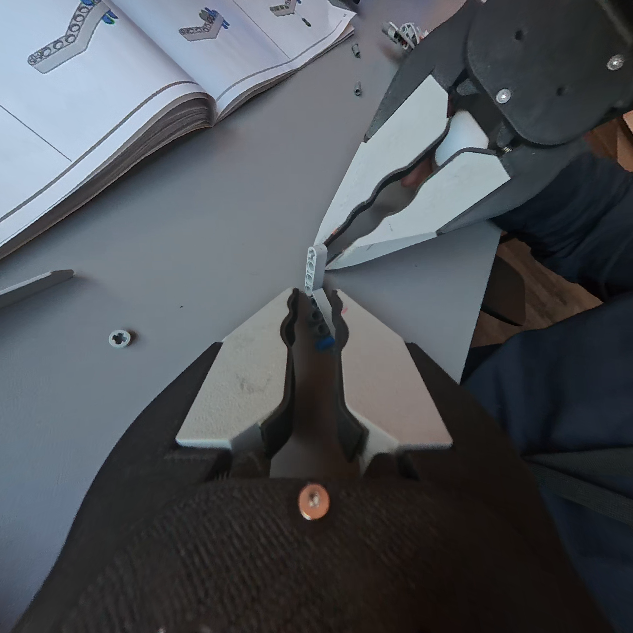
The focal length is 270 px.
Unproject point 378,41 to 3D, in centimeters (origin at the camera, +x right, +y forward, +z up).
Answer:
(6.1, 26.1, 27.0)

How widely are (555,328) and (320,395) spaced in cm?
26.9

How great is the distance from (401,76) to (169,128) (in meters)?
0.12

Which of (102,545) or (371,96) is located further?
(371,96)

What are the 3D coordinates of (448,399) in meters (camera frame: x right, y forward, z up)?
(0.037, 0.074, -0.023)

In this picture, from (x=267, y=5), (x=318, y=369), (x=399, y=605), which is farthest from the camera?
(x=267, y=5)

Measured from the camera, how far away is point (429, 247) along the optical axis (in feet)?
0.72

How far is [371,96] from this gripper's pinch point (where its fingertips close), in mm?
203

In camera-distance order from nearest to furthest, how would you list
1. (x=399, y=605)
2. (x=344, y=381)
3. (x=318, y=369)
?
1. (x=399, y=605)
2. (x=344, y=381)
3. (x=318, y=369)

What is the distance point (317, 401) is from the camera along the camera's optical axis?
0.15m

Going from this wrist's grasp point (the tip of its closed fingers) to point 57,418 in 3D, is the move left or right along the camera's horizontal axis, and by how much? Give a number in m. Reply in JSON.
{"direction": "left", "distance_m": 0.097}

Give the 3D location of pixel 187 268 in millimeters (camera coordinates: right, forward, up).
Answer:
(-65, 133, 24)

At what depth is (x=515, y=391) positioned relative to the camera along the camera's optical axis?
250 mm

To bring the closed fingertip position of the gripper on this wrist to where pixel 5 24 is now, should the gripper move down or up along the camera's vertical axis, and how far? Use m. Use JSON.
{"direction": "up", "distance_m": 0.101}

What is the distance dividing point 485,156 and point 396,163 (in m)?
0.04

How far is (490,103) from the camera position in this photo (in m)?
0.12

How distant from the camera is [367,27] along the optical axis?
0.849 ft

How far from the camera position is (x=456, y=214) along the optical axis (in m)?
0.14

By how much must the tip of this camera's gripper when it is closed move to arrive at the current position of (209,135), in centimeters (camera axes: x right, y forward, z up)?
(-6.3, 0.4, 9.2)

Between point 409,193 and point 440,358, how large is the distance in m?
0.14

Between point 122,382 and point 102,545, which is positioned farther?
point 122,382

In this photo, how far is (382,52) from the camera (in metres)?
0.26

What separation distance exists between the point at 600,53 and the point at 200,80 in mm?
192

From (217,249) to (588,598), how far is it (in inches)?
6.35

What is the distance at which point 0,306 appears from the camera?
3.89 inches

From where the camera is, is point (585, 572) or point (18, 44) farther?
point (585, 572)

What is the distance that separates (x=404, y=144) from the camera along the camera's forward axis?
135 mm
